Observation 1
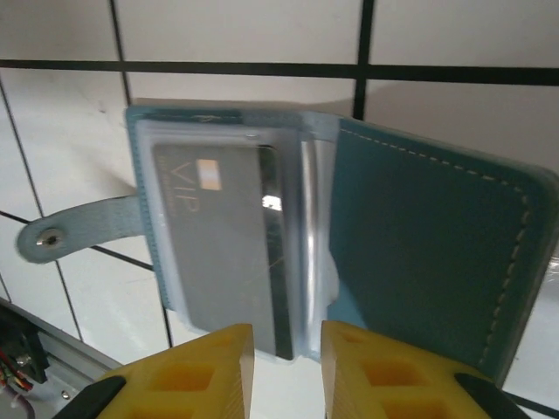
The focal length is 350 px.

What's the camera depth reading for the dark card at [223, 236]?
13.3 centimeters
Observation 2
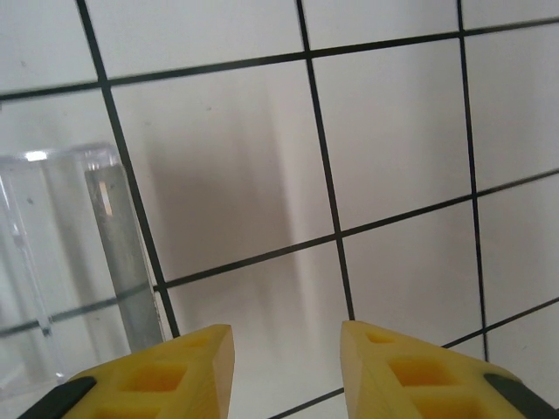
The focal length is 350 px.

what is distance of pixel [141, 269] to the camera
16.8 centimeters
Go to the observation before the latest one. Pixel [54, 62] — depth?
16.0 centimeters
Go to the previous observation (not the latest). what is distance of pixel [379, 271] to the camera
9.1 centimeters
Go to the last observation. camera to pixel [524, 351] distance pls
26.0 centimeters
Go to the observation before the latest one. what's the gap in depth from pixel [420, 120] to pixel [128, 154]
6.3 centimeters
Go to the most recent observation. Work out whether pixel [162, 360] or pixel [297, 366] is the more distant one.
pixel [297, 366]
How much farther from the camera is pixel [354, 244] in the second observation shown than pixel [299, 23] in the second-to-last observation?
10.1 centimeters
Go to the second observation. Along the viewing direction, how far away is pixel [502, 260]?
24.0 centimeters
